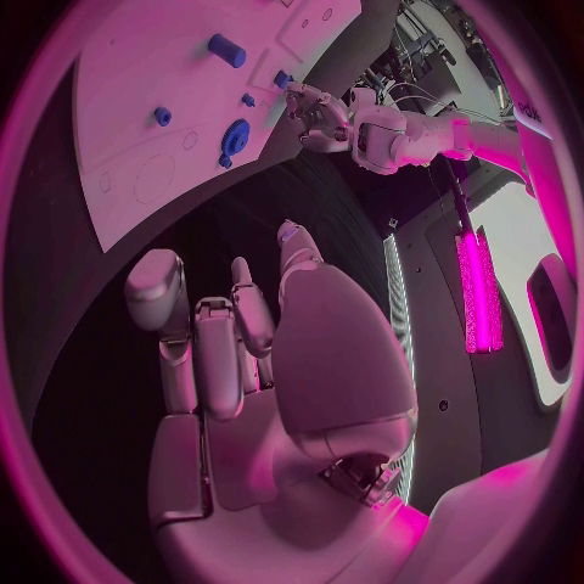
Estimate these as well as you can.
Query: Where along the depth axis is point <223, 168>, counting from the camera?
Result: 28.6 cm
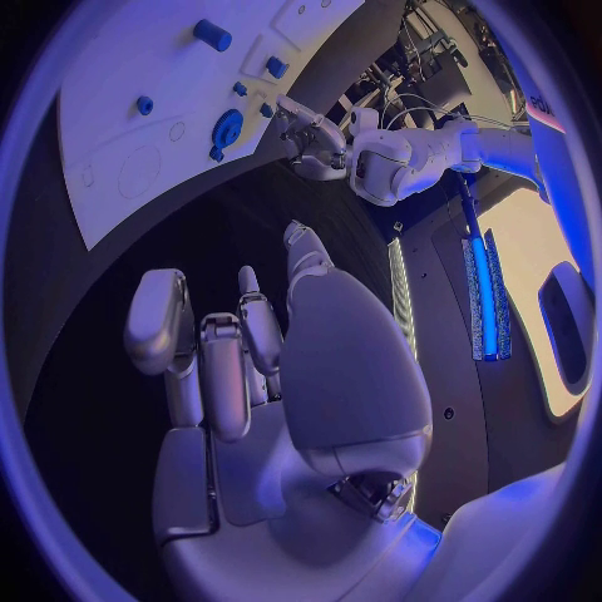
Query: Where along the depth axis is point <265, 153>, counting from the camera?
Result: 44.3 cm
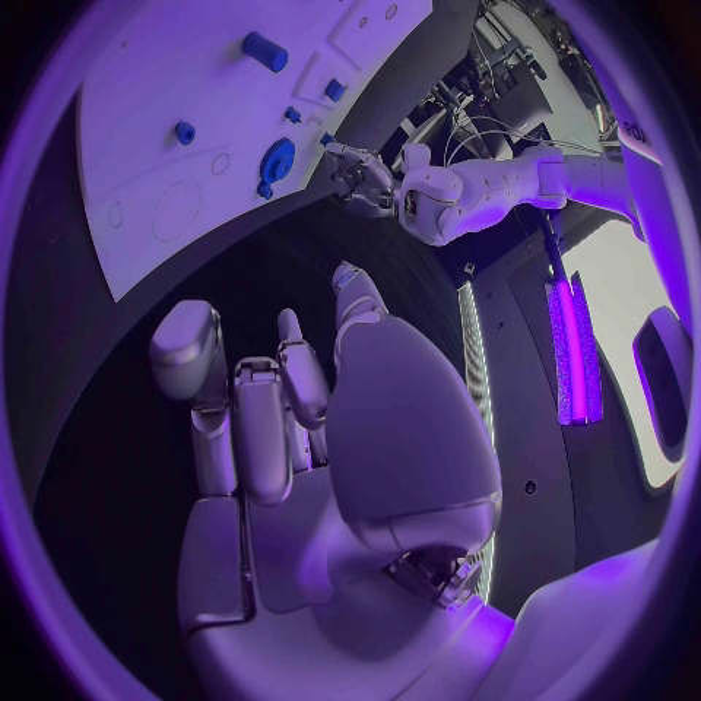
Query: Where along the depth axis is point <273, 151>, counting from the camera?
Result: 19.8 cm
